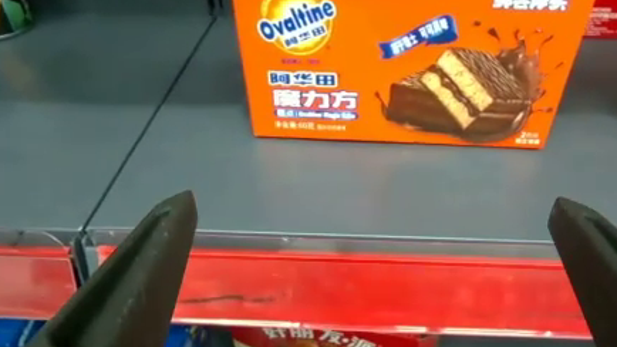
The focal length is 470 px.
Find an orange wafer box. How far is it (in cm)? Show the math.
Pixel: (407, 54)
Edge pixels: (242, 57), (575, 57)
Span in pixels = 575 - 242 = 333 px
Actual span ~ 18.4 cm
Distance from the camera = focal length * actual span / span in pixels = 470 * 18.4 / 333 = 26.0 cm
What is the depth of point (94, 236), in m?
0.24
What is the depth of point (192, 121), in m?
0.32
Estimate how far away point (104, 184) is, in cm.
26.9
